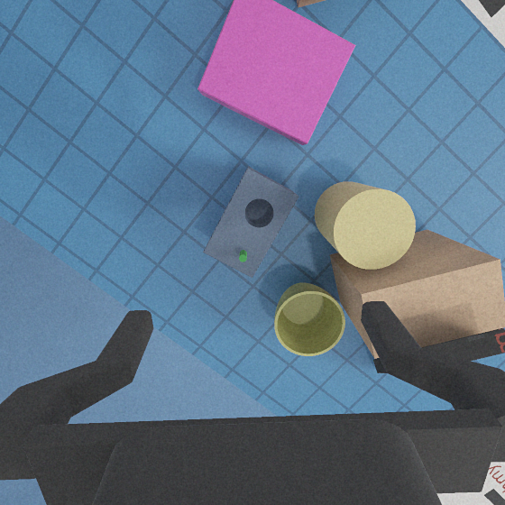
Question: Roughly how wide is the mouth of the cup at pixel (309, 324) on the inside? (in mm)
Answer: 48

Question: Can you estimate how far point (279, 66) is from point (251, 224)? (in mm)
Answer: 107

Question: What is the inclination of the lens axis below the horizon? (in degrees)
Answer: 76

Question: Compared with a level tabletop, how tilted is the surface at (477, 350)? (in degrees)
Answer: 34

